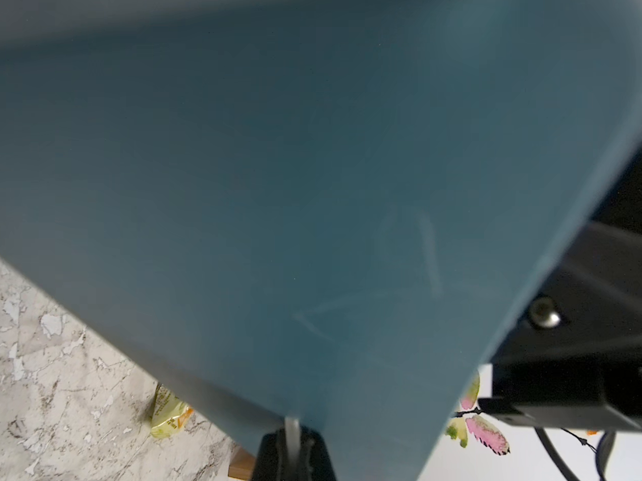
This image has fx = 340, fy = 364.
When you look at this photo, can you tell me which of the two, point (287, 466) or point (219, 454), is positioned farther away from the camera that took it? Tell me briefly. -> Point (219, 454) is the more distant one.
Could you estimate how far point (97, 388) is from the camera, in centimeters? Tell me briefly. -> Approximately 22.9 cm.
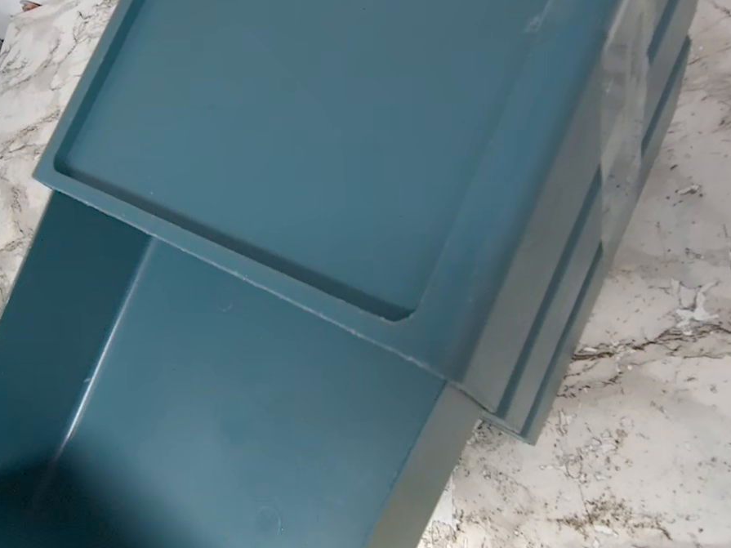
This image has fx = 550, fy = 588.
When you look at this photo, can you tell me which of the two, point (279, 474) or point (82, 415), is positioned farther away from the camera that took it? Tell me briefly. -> Point (82, 415) is the more distant one.
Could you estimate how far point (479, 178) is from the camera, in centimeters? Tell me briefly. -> Approximately 13.8 cm.
